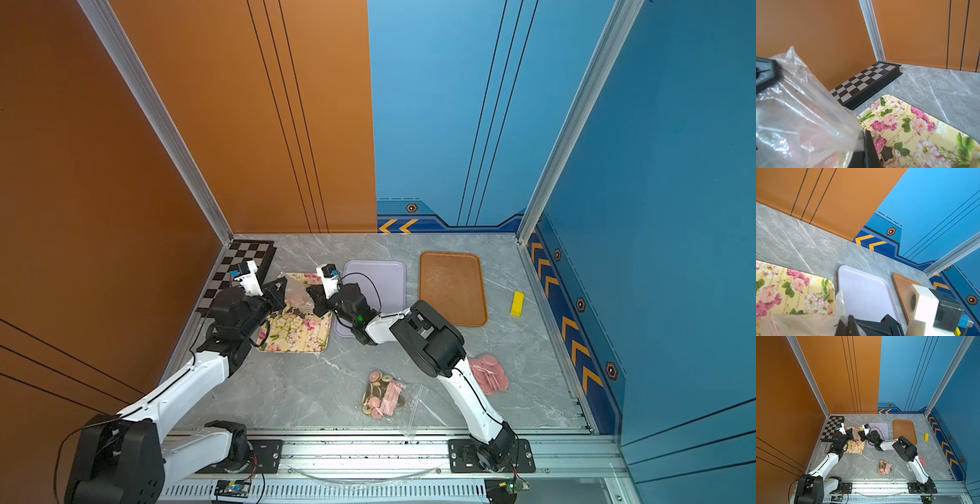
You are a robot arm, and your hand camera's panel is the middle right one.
How much distance separates the camera from the point at [929, 235]?
[A] 101.1 centimeters
[B] 48.6 centimeters
[C] 33.7 centimeters
[D] 70.1 centimeters
Answer: [D] 70.1 centimeters
Out of the point at [975, 240] and the point at [786, 291], which one is the farther away?
[A] the point at [975, 240]
[B] the point at [786, 291]
Answer: [A] the point at [975, 240]
When you look at this picture and think about how far things are from the camera, which would you say is nearer, the point at [918, 202] or the point at [955, 314]?
[A] the point at [918, 202]
[B] the point at [955, 314]
Answer: [B] the point at [955, 314]
